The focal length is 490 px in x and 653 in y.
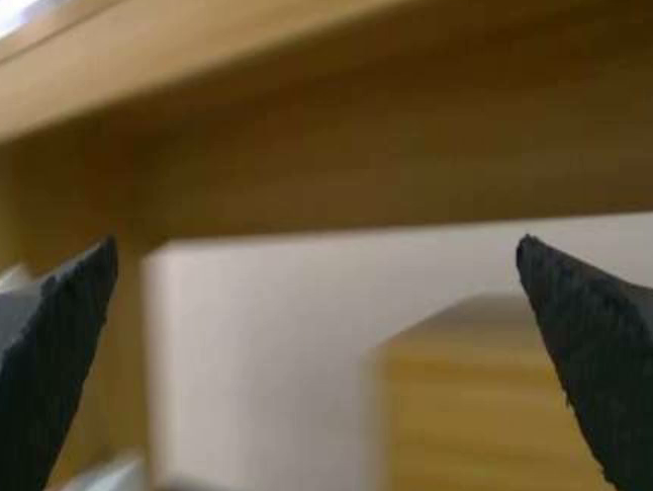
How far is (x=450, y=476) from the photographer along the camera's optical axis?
0.37 meters

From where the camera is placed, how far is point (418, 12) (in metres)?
0.36

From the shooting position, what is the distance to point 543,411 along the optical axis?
0.34 m

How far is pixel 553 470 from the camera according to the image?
33.8 cm

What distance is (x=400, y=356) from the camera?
386 millimetres

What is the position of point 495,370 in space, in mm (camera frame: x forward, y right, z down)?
(355, 117, 66)

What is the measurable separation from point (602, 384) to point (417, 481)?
0.30 metres

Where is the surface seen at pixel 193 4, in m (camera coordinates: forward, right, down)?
(0.412, -0.114, -0.154)

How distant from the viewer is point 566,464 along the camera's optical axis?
1.100 ft

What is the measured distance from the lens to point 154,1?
1.414ft

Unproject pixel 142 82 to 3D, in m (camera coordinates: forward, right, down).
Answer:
(0.441, -0.170, -0.113)

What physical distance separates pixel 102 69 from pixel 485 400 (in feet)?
1.33

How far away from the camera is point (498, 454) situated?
354mm

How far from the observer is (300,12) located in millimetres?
373
